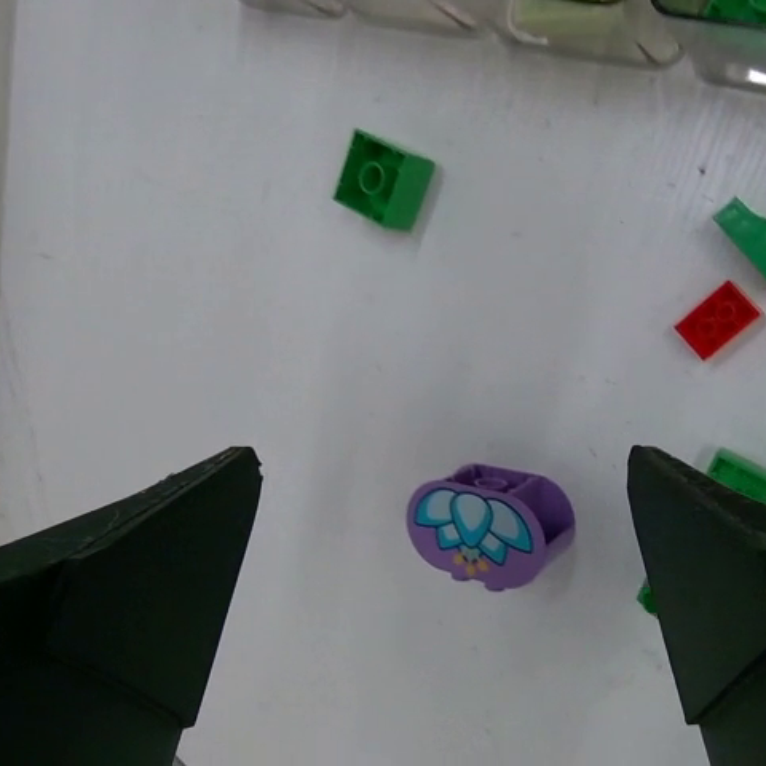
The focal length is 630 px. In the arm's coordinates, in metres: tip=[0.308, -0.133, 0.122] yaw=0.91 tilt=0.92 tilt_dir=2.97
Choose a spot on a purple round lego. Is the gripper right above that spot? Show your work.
Purple round lego: pixel (492, 525)
Where the gripper would land: (601, 404)
Error right in the picture ≈ -0.031 m
Error up in the picture ≈ -0.045 m
Picture right, in the arm's axes = (cos(yaw), sin(yaw)) = (cos(0.91), sin(0.91)) = (0.614, 0.790)
Picture up, in the arm's axes = (-sin(yaw), cos(yaw)) = (-0.790, 0.614)
Move = error right × picture right + error up × picture up = -0.031 × (0.614, 0.790) + (-0.045) × (-0.790, 0.614) = (0.017, -0.052) m
Goal = tip + move = (0.308, -0.133) + (0.017, -0.052) = (0.325, -0.185) m
Distance to move = √(0.017² + (-0.052)²) = 0.055 m
Lined up (within 0.02 m)? 0.055 ≥ 0.02, so no
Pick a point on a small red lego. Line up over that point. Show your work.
Small red lego: pixel (718, 319)
Where the gripper would land: (601, 404)
Error right in the picture ≈ 0.044 m
Error up in the picture ≈ 0.033 m
Picture right, in the arm's axes = (cos(yaw), sin(yaw)) = (cos(0.91), sin(0.91)) = (0.614, 0.790)
Picture up, in the arm's axes = (-sin(yaw), cos(yaw)) = (-0.790, 0.614)
Move = error right × picture right + error up × picture up = 0.044 × (0.614, 0.790) + 0.033 × (-0.790, 0.614) = (0.001, 0.055) m
Goal = tip + move = (0.308, -0.133) + (0.001, 0.055) = (0.309, -0.078) m
Distance to move = √(0.001² + 0.055²) = 0.055 m
Lined up before moving (within 0.02 m)? 0.055 ≥ 0.02, so no
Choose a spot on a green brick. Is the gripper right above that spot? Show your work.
Green brick: pixel (385, 179)
Where the gripper would land: (601, 404)
Error right in the picture ≈ -0.085 m
Error up in the picture ≈ 0.092 m
Picture right, in the arm's axes = (cos(yaw), sin(yaw)) = (cos(0.91), sin(0.91)) = (0.614, 0.790)
Picture up, in the arm's axes = (-sin(yaw), cos(yaw)) = (-0.790, 0.614)
Move = error right × picture right + error up × picture up = -0.085 × (0.614, 0.790) + 0.092 × (-0.790, 0.614) = (-0.125, -0.011) m
Goal = tip + move = (0.308, -0.133) + (-0.125, -0.011) = (0.183, -0.144) m
Distance to move = √((-0.125)² + (-0.011)²) = 0.125 m
Lined up (within 0.02 m)? 0.125 ≥ 0.02, so no
